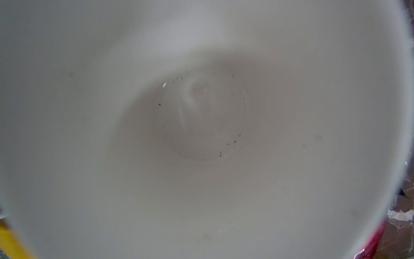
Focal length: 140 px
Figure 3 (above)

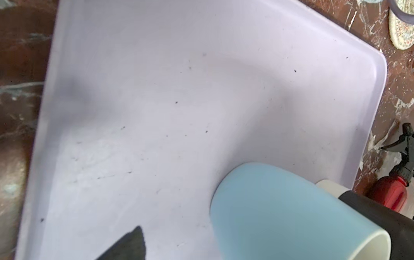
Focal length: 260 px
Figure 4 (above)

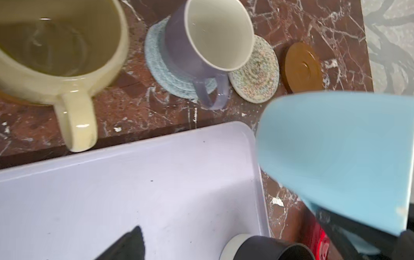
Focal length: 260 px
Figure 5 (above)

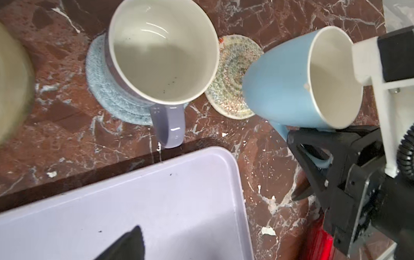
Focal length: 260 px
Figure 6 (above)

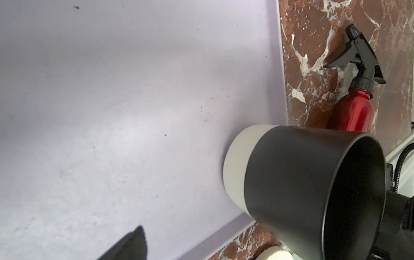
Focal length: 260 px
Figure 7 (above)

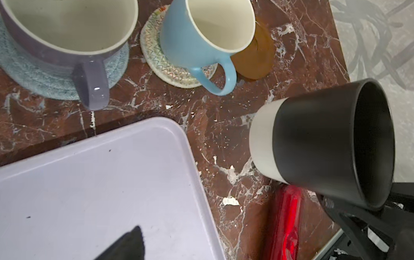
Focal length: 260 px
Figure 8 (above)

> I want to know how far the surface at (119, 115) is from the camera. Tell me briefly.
Maybe 0.318 m.
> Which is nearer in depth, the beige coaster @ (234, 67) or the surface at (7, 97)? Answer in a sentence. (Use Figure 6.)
It's the surface at (7, 97).
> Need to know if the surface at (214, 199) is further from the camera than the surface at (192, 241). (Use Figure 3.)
Yes
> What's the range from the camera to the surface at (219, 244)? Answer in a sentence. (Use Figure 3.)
The camera is 0.061 m from the surface at (219, 244).
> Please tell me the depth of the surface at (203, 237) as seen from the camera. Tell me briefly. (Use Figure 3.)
Depth: 0.066 m.
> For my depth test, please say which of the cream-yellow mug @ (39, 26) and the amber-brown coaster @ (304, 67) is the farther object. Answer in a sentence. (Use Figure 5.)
My answer is the amber-brown coaster.
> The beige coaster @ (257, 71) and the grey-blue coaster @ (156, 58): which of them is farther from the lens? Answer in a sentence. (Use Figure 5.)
The beige coaster is farther.
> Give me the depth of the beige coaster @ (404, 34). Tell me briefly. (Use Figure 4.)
Roughly 0.273 m.
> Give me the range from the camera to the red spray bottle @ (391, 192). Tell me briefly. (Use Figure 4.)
Estimated at 0.348 m.
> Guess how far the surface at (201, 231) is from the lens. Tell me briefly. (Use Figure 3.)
Around 0.069 m.
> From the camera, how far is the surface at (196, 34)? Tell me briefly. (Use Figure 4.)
0.155 m.
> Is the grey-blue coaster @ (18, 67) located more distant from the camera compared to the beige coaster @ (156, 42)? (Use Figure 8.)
No
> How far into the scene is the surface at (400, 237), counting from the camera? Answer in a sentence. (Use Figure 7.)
I'd estimate 0.081 m.
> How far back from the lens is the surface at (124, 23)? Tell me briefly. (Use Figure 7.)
Estimated at 0.169 m.
